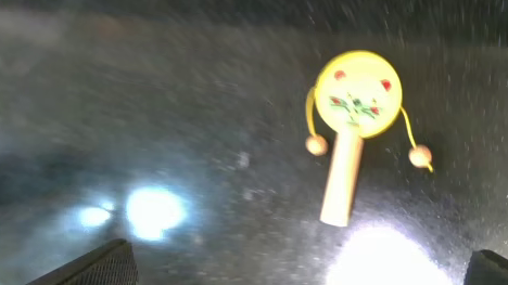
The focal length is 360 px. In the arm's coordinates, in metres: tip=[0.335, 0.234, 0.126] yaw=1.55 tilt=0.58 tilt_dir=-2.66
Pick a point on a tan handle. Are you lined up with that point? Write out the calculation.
Tan handle: pixel (340, 193)
Spot straight below the gripper: (365, 196)
Gap right in the picture ≈ -0.012 m
Gap up in the picture ≈ 0.003 m
Picture right, in the arm's axes = (cos(yaw), sin(yaw)) = (cos(1.55), sin(1.55)) = (0.021, 1.000)
Picture up, in the arm's axes = (-sin(yaw), cos(yaw)) = (-1.000, 0.021)
Move = gap right × picture right + gap up × picture up = -0.012 × (0.021, 1.000) + 0.003 × (-1.000, 0.021) = (-0.003, -0.012) m
New position = tip + move = (0.335, 0.234) + (-0.003, -0.012) = (0.332, 0.222) m
Length of the move = √((-0.003)² + (-0.012)²) = 0.012 m
Lined up (within 0.02 m)? 0.012 < 0.02, so yes
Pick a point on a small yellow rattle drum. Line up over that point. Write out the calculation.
Small yellow rattle drum: pixel (354, 94)
Spot straight below the gripper: (365, 196)
Gap right in the picture ≈ -0.006 m
Gap up in the picture ≈ 0.057 m
Picture right, in the arm's axes = (cos(yaw), sin(yaw)) = (cos(1.55), sin(1.55)) = (0.021, 1.000)
Picture up, in the arm's axes = (-sin(yaw), cos(yaw)) = (-1.000, 0.021)
Move = gap right × picture right + gap up × picture up = -0.006 × (0.021, 1.000) + 0.057 × (-1.000, 0.021) = (-0.057, -0.005) m
New position = tip + move = (0.335, 0.234) + (-0.057, -0.005) = (0.278, 0.229) m
Length of the move = √((-0.057)² + (-0.005)²) = 0.057 m
Lined up already (within 0.02 m)? 0.057 ≥ 0.02, so no
